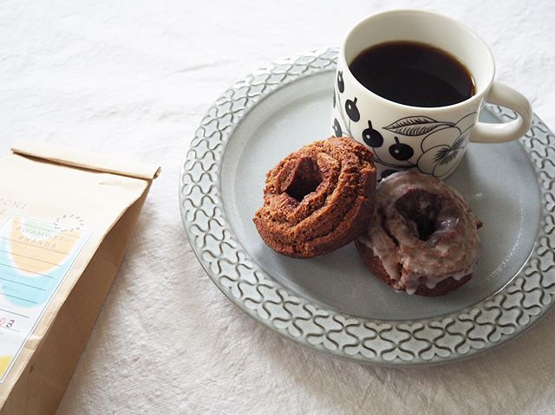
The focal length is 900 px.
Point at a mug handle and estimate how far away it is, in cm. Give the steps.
Location: (505, 127)
Opposite edges: (488, 142), (519, 93)
Size in the image = √((519 − 488)² + (142 − 93)²) = 58 px
Actual size ≈ 3.4 cm
Distance from the camera = focal length × actual size / size in the image = 900 × 3.4 / 58 = 52.8 cm
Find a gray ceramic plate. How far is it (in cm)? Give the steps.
Location: (341, 275)
Opposite edges: (182, 171), (551, 293)
Size in the image = √((551 − 182)² + (293 − 171)²) = 389 px
Actual size ≈ 22.3 cm
Distance from the camera = focal length × actual size / size in the image = 900 × 22.3 / 389 = 51.6 cm
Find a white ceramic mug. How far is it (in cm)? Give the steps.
Location: (422, 123)
Opposite edges: (336, 76), (530, 125)
Size in the image = √((530 − 336)² + (125 − 76)²) = 200 px
Actual size ≈ 11.5 cm
Distance from the camera = focal length × actual size / size in the image = 900 × 11.5 / 200 = 51.8 cm
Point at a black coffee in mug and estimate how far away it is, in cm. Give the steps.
Location: (414, 74)
Opposite edges: (352, 62), (474, 86)
Size in the image = √((474 − 352)² + (86 − 62)²) = 124 px
Actual size ≈ 7.4 cm
Distance from the camera = focal length × actual size / size in the image = 900 × 7.4 / 124 = 53.7 cm
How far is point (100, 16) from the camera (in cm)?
67.5
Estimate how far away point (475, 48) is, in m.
0.525
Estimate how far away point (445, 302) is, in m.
0.498
